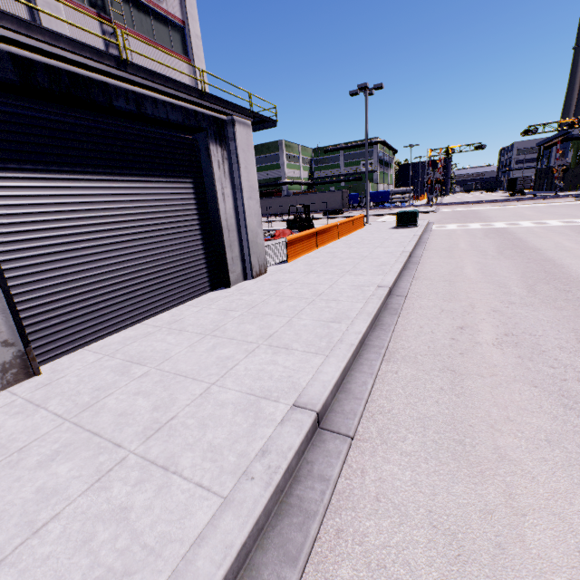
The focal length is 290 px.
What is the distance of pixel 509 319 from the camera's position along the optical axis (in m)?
5.80

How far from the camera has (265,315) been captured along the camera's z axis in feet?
21.1

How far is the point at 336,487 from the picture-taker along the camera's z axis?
9.00 ft

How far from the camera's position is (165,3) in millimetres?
15352

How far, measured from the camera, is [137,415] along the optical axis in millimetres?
3572

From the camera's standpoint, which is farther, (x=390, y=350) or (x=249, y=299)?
(x=249, y=299)

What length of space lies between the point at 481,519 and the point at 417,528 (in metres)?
0.54

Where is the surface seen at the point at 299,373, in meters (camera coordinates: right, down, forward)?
(0.14, 1.20, 4.14)

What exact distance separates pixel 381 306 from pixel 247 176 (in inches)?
227

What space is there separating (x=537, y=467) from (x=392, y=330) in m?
3.06

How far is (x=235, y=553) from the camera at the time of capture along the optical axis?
6.72ft

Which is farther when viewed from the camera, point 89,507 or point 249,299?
point 249,299

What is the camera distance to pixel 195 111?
7.35 meters

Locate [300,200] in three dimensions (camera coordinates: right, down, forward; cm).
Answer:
(164, -1402, 4556)

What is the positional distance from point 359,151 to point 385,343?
73.3m

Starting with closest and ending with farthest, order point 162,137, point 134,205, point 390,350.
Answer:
point 390,350 → point 134,205 → point 162,137

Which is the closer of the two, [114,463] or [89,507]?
[89,507]

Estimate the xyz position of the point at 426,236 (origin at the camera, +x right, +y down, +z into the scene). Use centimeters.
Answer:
(796, -315, 1692)

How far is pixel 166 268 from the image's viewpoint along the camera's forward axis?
23.6 ft

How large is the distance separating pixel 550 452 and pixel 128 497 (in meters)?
4.04

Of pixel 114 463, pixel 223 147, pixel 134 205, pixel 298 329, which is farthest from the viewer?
pixel 223 147

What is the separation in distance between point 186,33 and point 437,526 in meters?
23.2

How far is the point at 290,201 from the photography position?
152 ft
